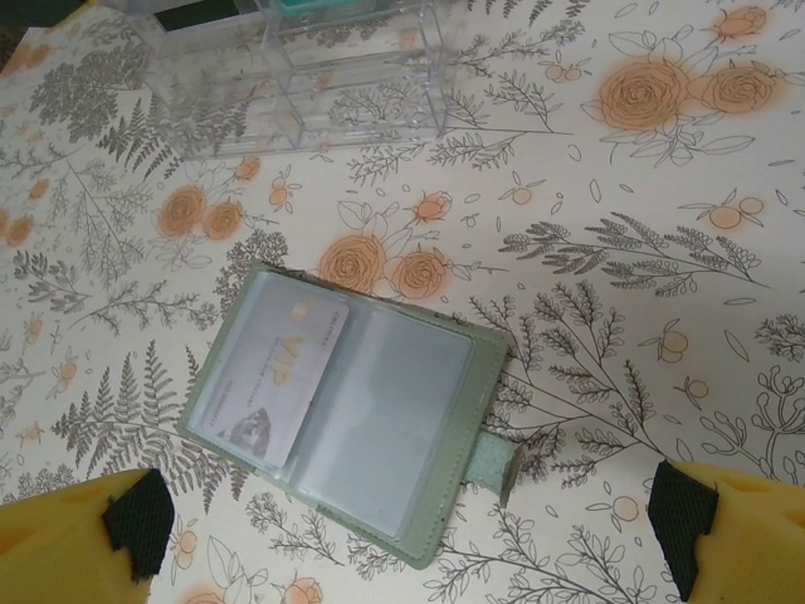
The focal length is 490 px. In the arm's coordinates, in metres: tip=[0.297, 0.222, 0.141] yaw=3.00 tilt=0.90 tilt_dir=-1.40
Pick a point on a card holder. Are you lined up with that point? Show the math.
Card holder: at (393, 414)
Going straight down, the gripper lands at: (520, 498)
Gap right in the picture ~ -0.053 m
Gap up in the picture ~ 0.038 m
Picture right, in the arm's axes = (cos(yaw), sin(yaw)) = (cos(3.00), sin(3.00)) = (-0.990, 0.141)
Picture up, in the arm's axes = (-sin(yaw), cos(yaw)) = (-0.141, -0.990)
Move = gap right * picture right + gap up * picture up = -0.053 * (-0.990, 0.141) + 0.038 * (-0.141, -0.990) = (0.047, -0.045) m
Target = tip + move = (0.297, 0.222) + (0.047, -0.045) = (0.344, 0.177) m
Distance to move = sqrt(0.047**2 + (-0.045)**2) = 0.065 m
Lined up (within 0.02 m)? 0.065 >= 0.02, so no
